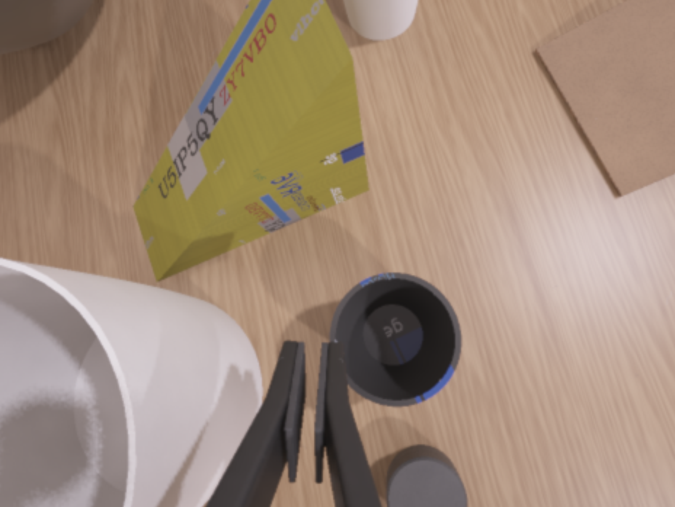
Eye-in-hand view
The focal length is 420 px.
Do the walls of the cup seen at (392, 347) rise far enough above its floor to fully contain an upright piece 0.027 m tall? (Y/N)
Y
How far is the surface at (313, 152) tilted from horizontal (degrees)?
90°
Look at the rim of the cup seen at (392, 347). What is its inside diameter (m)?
0.050 m
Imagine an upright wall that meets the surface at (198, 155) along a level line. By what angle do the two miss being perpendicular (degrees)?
43°
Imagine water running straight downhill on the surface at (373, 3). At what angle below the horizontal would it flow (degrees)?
86°
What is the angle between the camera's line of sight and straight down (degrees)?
11°
